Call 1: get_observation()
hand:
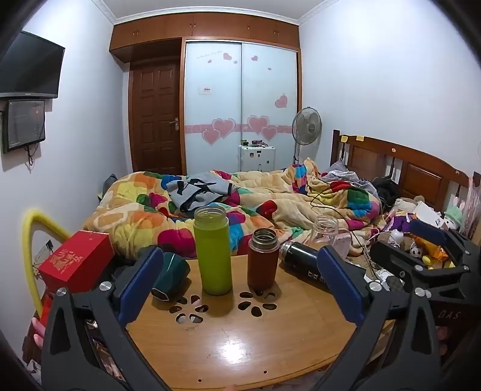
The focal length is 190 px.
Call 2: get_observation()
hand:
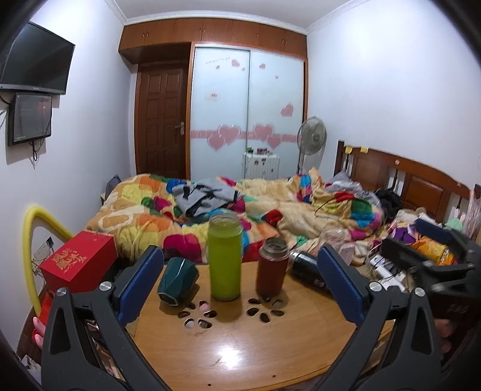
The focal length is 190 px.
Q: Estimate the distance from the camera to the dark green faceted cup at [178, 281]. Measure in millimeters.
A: 309 millimetres.
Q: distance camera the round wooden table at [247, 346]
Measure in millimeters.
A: 235 millimetres.
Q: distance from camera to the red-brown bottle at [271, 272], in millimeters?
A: 329 millimetres.
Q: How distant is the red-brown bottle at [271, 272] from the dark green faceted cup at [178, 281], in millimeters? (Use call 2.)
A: 180 millimetres.
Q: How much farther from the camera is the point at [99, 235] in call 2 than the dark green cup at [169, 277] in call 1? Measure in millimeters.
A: 187 millimetres.
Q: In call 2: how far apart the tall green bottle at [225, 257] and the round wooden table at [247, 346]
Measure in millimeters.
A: 169 millimetres.
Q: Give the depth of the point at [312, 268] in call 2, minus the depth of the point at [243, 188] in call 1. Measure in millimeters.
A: -626 millimetres.
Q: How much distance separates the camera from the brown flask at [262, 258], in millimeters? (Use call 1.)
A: 322 millimetres.
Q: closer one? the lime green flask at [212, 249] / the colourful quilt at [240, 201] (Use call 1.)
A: The lime green flask.
